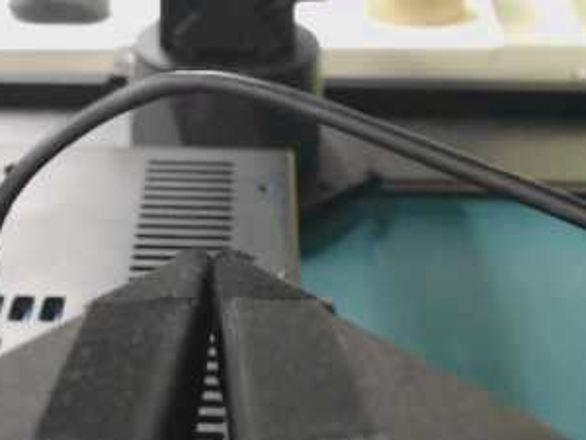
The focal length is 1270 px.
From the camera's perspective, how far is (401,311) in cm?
62.6

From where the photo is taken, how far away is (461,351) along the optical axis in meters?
0.60

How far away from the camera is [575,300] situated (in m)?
0.65

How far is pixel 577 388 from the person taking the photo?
0.58 meters

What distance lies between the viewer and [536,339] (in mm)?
612

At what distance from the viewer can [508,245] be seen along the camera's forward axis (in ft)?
2.27

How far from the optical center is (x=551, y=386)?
57.8cm

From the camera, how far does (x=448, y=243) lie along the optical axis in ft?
2.27

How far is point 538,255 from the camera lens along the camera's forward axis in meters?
0.69
